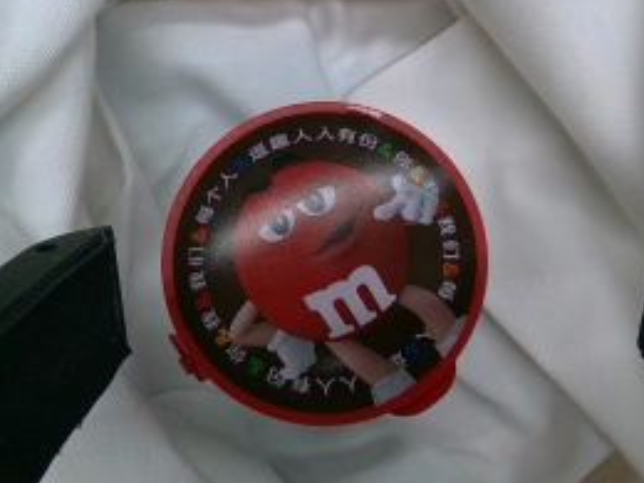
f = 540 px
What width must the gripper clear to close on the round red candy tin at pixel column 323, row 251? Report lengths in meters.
Around 0.063 meters.

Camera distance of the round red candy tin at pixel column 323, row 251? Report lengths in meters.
Around 0.105 meters.

